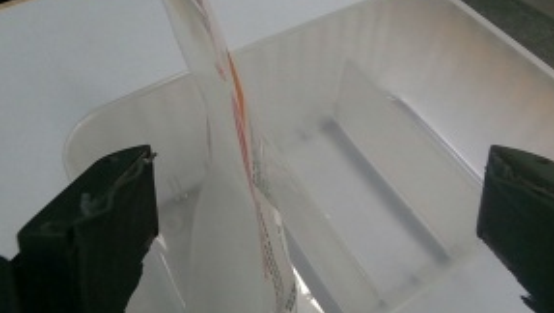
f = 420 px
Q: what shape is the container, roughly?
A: Rectangular with rounded corners
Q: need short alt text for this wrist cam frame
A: Gripper over a clear bin with a plastic packet
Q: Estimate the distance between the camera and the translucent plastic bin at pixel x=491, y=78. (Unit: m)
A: 0.245 meters
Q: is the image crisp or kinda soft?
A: It's a bit soft and grainy, with muted colours.
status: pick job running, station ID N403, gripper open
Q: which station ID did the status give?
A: N403
